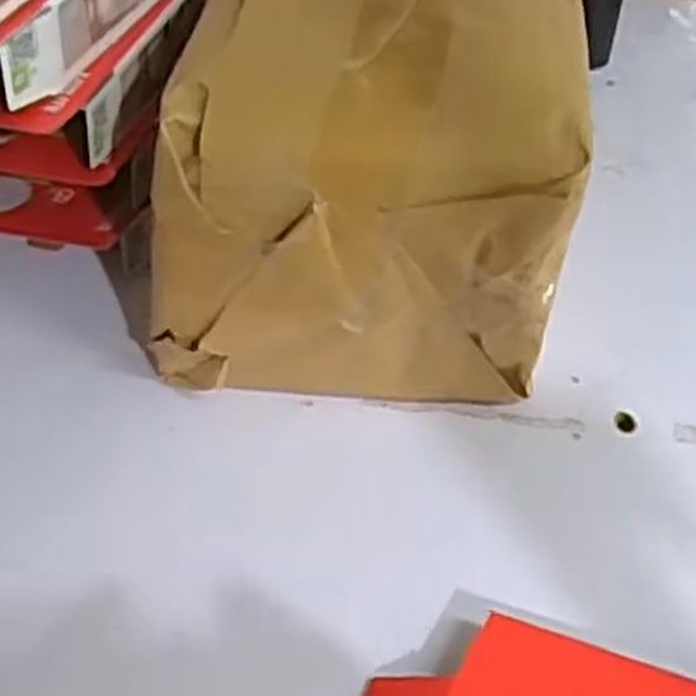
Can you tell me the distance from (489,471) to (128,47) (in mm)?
371

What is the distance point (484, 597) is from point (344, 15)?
365 millimetres

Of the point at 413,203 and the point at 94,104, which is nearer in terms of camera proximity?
the point at 413,203

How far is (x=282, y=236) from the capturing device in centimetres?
59.1

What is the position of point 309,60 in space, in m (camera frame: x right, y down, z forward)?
(-0.023, -0.170, 0.594)

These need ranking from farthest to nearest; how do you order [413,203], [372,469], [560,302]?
[560,302] > [372,469] > [413,203]

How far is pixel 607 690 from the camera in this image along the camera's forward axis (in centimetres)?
51.4

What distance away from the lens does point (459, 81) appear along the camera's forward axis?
0.58 m

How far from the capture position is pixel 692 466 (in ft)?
2.16

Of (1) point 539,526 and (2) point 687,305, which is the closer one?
(1) point 539,526

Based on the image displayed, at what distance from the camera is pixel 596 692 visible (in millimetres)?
512

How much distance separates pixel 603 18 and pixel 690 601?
25.41 inches

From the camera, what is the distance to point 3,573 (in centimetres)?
58.2

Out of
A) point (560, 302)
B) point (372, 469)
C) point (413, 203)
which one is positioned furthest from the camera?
point (560, 302)

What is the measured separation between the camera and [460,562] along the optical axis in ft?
1.95

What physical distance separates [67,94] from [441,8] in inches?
9.50

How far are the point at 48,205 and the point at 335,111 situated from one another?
27.4 centimetres

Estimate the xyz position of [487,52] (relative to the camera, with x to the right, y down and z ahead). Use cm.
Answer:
(8.3, -17.7, 60.2)

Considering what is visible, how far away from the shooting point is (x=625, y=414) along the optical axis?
2.250ft

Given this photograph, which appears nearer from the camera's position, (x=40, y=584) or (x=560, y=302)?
(x=40, y=584)

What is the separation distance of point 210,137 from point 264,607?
267mm

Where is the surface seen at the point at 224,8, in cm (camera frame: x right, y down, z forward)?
(-7.8, -21.5, 64.0)

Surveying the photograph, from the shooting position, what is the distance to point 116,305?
749 millimetres
